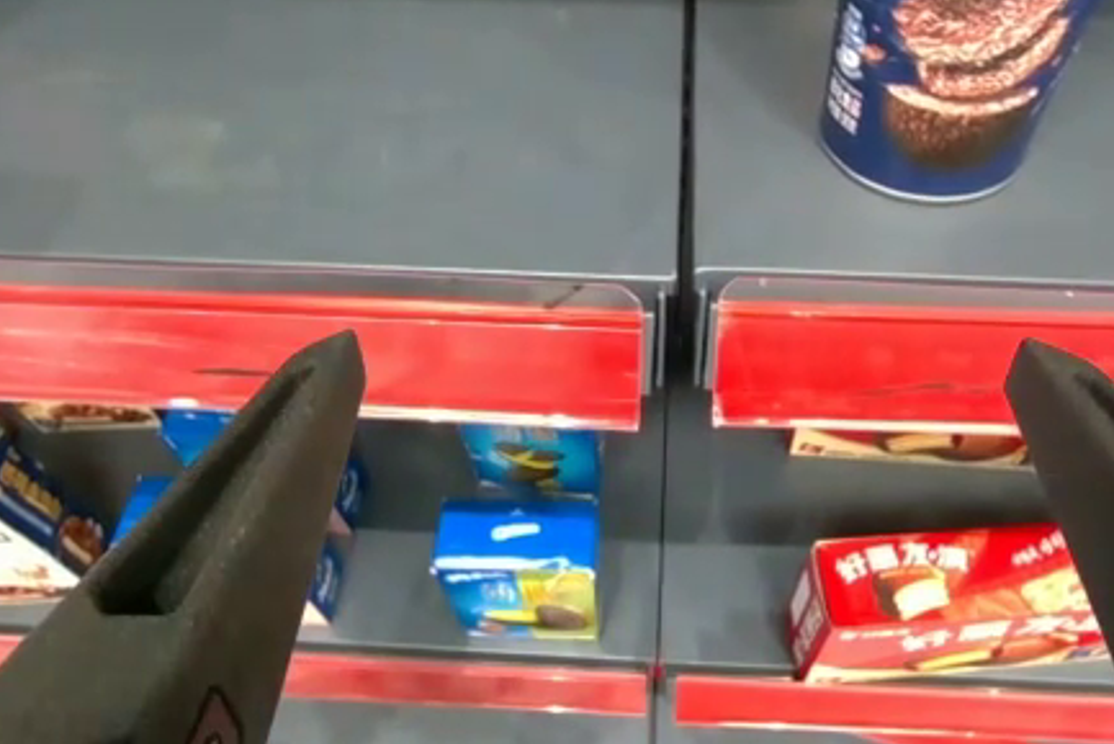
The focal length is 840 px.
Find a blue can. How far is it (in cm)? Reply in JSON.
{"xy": [960, 55], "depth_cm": 22.3}
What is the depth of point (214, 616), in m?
0.08
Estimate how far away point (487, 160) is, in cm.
28.1
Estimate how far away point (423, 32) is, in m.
0.32
